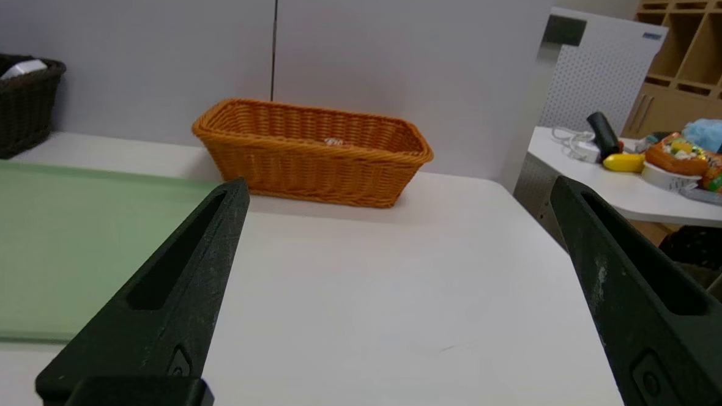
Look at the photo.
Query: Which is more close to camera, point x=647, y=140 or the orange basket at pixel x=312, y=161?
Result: orange basket at pixel x=312, y=161
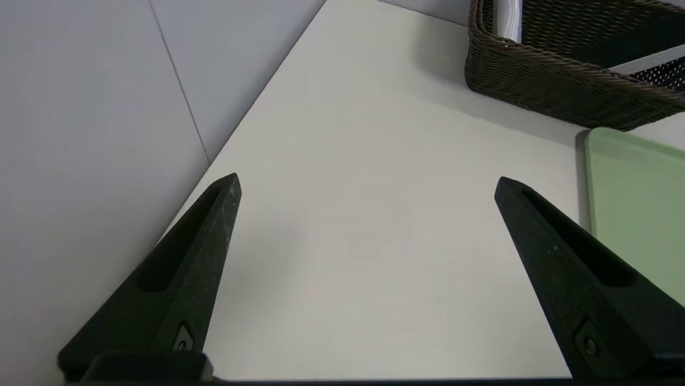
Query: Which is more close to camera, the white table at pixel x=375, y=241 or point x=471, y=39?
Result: white table at pixel x=375, y=241
